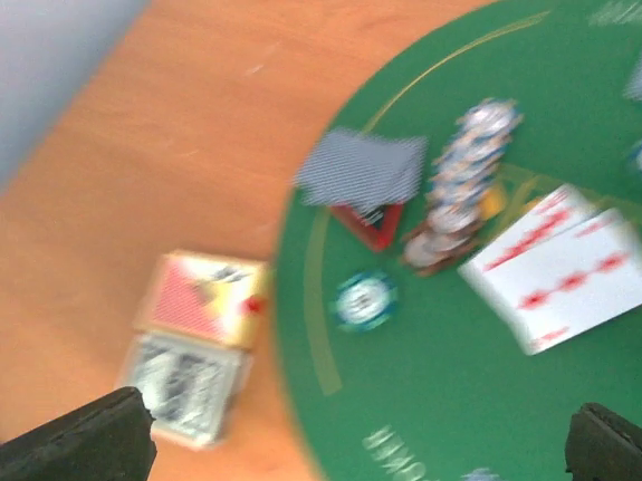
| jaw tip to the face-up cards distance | 23.3 cm |
